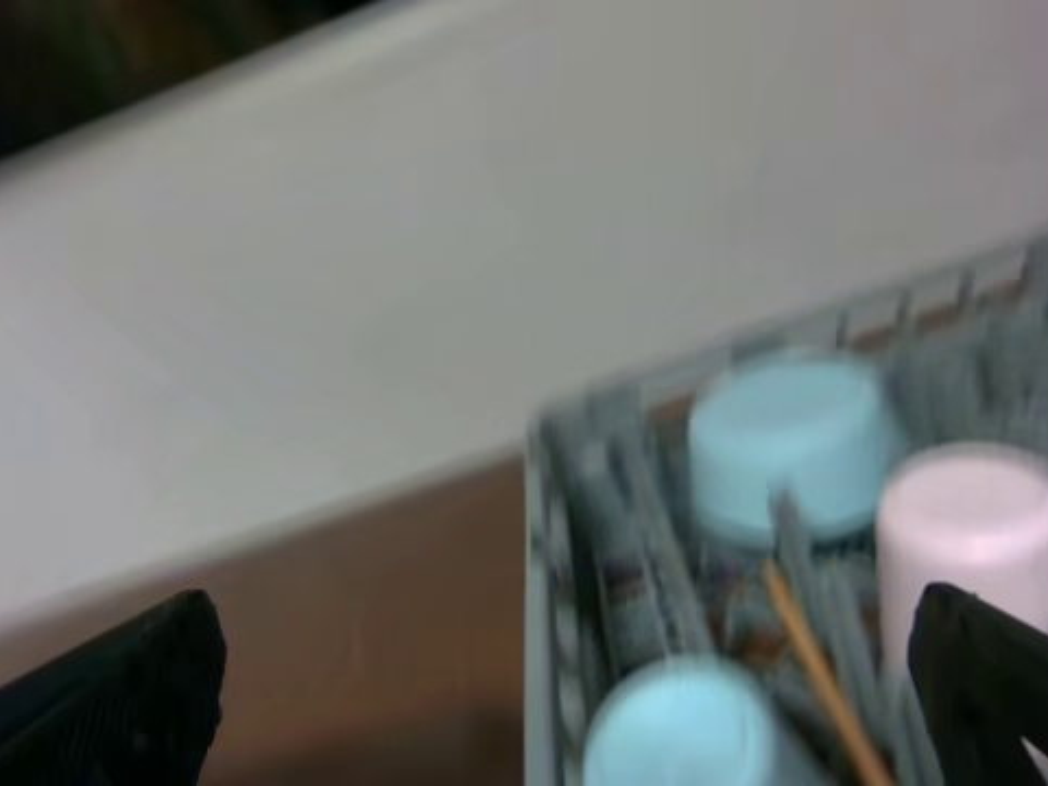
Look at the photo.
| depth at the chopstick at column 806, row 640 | 0.303 m |
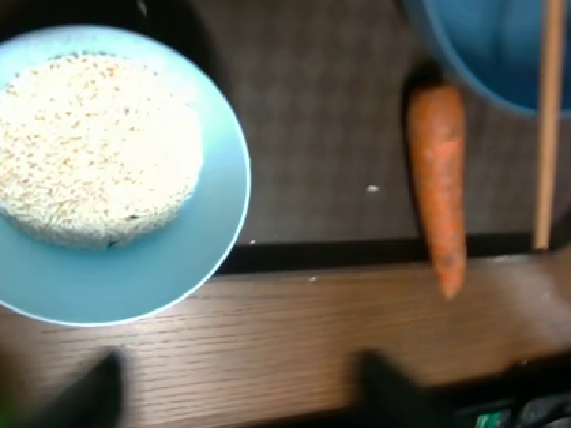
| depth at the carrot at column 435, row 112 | 0.227 m |
